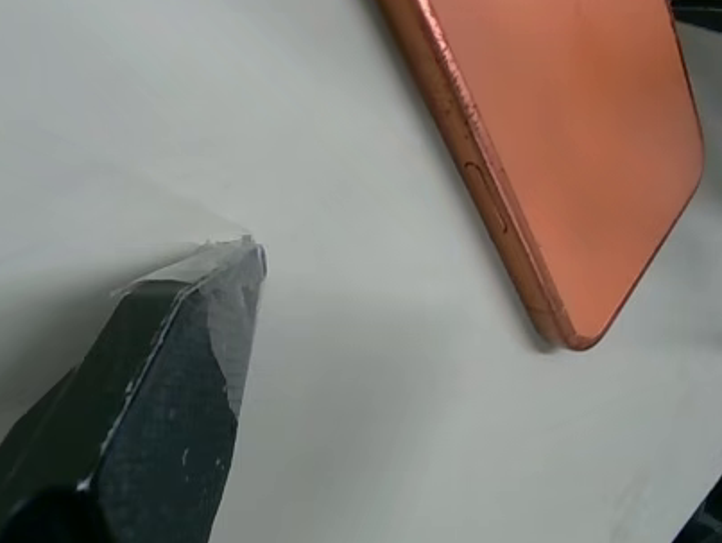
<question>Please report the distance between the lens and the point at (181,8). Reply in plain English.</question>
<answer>It's about 0.094 metres away.</answer>
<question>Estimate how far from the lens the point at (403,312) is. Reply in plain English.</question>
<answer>Around 0.129 metres.</answer>
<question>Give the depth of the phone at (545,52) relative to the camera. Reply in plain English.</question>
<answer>The depth is 0.128 metres.</answer>
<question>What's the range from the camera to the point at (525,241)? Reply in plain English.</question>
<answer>Estimated at 0.137 metres.</answer>
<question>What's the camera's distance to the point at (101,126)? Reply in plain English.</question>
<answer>0.092 metres or so.</answer>
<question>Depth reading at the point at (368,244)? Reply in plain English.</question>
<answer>Close to 0.121 metres.</answer>
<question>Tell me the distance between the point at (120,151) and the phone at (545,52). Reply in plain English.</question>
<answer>0.078 metres or so.</answer>
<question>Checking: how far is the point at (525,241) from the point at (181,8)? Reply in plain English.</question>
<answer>About 0.076 metres.</answer>
